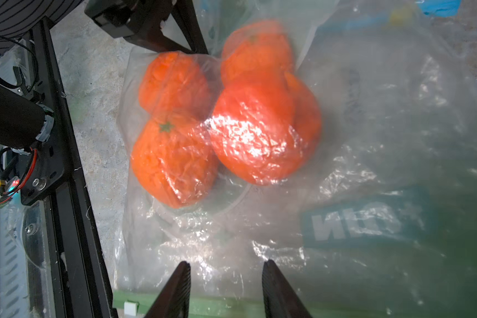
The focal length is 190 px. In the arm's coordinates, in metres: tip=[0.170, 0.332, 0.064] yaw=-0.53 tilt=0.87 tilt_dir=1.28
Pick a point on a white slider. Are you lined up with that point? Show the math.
White slider: at (131, 307)
Going straight down, the gripper lands at: (242, 261)
Offset right in the image ≈ -0.092 m
Offset up in the image ≈ -0.034 m
Image right, in the arm's axes = (cos(yaw), sin(yaw)) = (cos(-0.53), sin(-0.53)) = (0.863, -0.506)
Image up, in the arm's axes = (-sin(yaw), cos(yaw)) = (0.506, 0.863)
Move = offset right × image right + offset up × image up = -0.092 × (0.863, -0.506) + (-0.034) × (0.506, 0.863) = (-0.097, 0.017) m
Target = tip + move = (0.170, 0.332) + (-0.097, 0.017) = (0.073, 0.349) m
Length of the move = √((-0.097)² + 0.017²) = 0.098 m
Lined up (within 0.02 m)? 0.098 ≥ 0.02, so no
